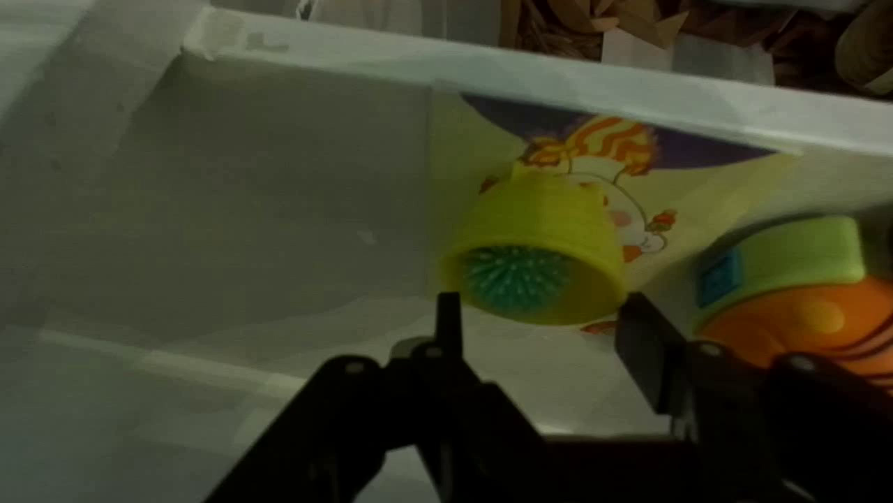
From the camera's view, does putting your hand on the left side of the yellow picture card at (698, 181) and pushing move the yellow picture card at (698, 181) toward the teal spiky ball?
No
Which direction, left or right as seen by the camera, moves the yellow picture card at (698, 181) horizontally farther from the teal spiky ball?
Right
